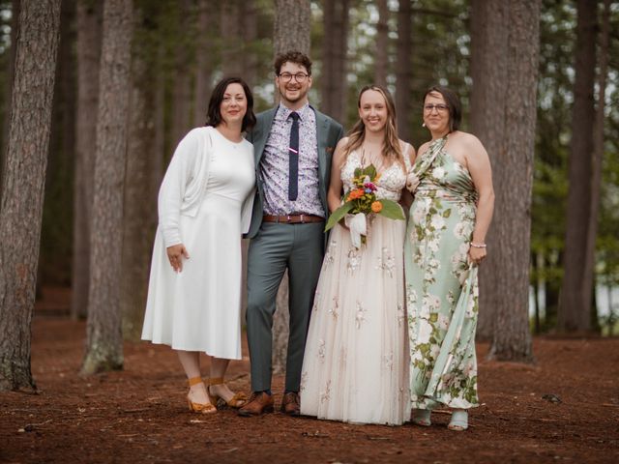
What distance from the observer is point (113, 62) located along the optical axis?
10.5 m

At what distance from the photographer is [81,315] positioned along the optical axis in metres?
19.6

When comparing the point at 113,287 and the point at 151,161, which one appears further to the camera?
the point at 151,161

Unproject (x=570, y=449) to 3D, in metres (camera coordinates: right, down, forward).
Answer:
(1.71, 1.42, 5.22)

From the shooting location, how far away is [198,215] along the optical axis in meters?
6.12

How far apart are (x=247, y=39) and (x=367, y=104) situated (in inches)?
509

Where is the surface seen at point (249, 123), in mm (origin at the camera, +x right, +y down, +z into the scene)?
(-485, -873, 6398)

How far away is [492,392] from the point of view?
8383 mm

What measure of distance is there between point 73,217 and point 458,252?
75.2 feet

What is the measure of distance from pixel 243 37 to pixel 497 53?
8.11 meters

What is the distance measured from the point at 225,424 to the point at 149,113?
9.39 meters

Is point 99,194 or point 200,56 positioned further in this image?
point 200,56

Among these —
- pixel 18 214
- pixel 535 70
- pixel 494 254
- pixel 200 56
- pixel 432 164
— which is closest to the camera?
pixel 432 164

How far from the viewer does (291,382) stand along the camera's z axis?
6359 mm

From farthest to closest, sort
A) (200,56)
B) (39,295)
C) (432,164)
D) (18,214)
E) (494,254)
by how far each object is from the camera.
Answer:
(39,295), (200,56), (494,254), (18,214), (432,164)

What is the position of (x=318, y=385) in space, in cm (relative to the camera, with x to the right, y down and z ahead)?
(7, 117, 611)

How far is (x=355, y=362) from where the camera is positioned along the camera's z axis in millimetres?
5965

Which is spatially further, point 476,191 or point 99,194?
point 99,194

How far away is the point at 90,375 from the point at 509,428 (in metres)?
6.29

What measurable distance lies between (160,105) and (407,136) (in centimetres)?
649

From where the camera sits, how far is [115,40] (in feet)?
34.7

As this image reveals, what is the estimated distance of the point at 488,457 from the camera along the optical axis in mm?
4805

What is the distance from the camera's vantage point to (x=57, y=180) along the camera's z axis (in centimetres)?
2617
